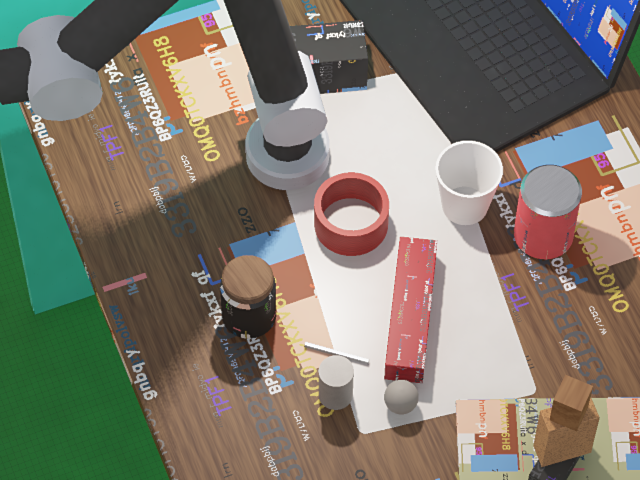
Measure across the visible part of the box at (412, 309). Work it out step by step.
Actual span ≈ 4.6 cm
Edges: (392, 307), (429, 311)
Span in the image = √((429 − 392)² + (311 − 307)²) = 37 px
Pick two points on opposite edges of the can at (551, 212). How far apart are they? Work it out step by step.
Actual span ≈ 7.2 cm
Edges: (517, 207), (576, 216)
Span in the image = √((576 − 517)² + (216 − 207)²) = 60 px
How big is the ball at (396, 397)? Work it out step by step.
Actual span ≈ 4.0 cm
Edges: (384, 397), (418, 397)
Span in the image = 418 − 384 = 34 px
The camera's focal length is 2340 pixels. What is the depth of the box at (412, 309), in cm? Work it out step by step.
Distance from the camera = focal length × actual span / span in the image = 2340 × 4.6 / 37 = 290.9 cm
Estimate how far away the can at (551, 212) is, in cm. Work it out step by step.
Distance from the camera = focal length × actual span / span in the image = 2340 × 7.2 / 60 = 280.8 cm
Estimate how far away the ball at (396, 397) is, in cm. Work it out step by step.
Distance from the camera = focal length × actual span / span in the image = 2340 × 4.0 / 34 = 275.3 cm
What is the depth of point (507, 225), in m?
2.918
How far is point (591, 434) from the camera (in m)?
2.676
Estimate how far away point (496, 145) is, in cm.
296.5
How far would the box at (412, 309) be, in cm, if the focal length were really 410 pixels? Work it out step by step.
Distance from the camera = focal length × actual span / span in the image = 410 × 4.6 / 37 = 51.0 cm
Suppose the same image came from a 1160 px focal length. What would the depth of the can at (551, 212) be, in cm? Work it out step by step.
Distance from the camera = focal length × actual span / span in the image = 1160 × 7.2 / 60 = 139.2 cm
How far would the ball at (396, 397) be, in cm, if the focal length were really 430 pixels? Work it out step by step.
Distance from the camera = focal length × actual span / span in the image = 430 × 4.0 / 34 = 50.6 cm
